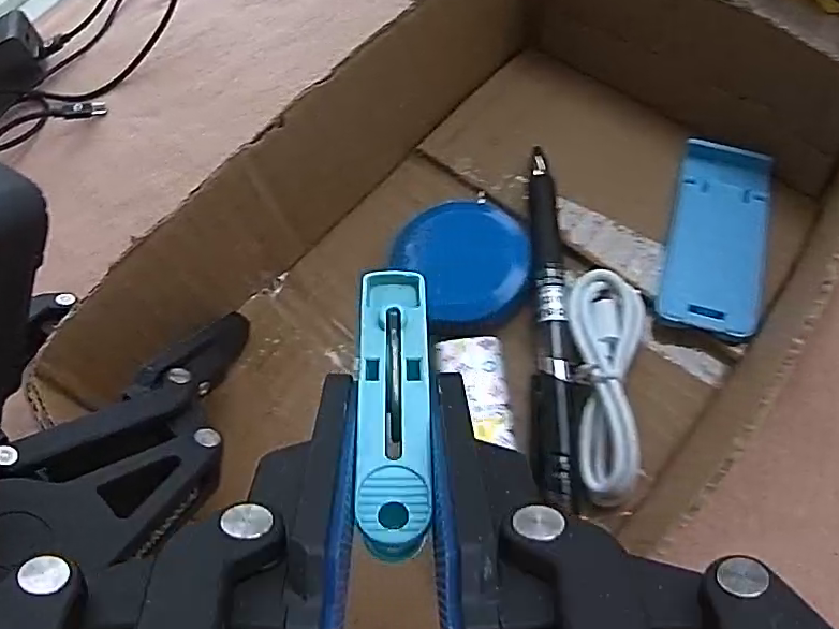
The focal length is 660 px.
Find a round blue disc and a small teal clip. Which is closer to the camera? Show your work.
Round blue disc: at (469, 249), depth ≈ 23.2 cm
Small teal clip: at (391, 482), depth ≈ 9.7 cm
Depths: 9.7 < 23.2
Closer to the camera: small teal clip
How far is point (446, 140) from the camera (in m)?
0.275
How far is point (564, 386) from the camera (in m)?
0.199
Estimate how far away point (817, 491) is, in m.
0.175
